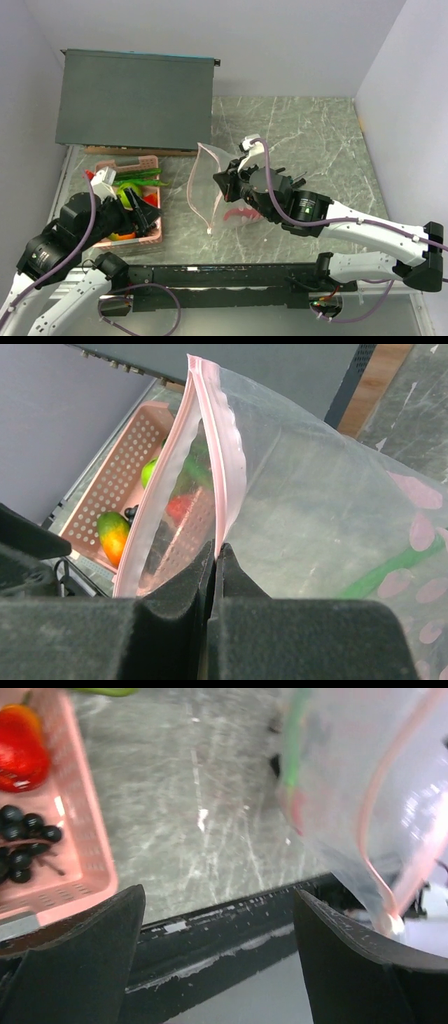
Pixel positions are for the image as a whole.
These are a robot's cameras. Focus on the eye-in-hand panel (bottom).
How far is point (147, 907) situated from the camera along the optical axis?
1.205 ft

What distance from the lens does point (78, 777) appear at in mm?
257

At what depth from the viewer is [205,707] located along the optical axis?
417 mm

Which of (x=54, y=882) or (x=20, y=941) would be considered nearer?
(x=20, y=941)

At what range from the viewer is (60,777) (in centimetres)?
28.7

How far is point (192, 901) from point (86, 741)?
0.226m

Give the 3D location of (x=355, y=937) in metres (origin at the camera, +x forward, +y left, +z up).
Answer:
(0.084, -0.037, -0.023)

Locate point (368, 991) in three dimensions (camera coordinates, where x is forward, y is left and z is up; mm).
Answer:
(67, -32, -31)

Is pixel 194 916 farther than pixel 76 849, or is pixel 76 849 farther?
pixel 194 916

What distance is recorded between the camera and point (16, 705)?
268 mm

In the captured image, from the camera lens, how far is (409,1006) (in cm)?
5.4

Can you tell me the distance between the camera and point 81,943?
3.41 inches

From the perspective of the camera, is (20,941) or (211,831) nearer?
(20,941)

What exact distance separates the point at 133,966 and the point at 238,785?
0.941ft

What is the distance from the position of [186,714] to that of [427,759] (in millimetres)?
296

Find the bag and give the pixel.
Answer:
(383, 779)

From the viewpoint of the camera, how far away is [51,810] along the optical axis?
0.991ft

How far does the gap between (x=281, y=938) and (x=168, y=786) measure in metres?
0.304
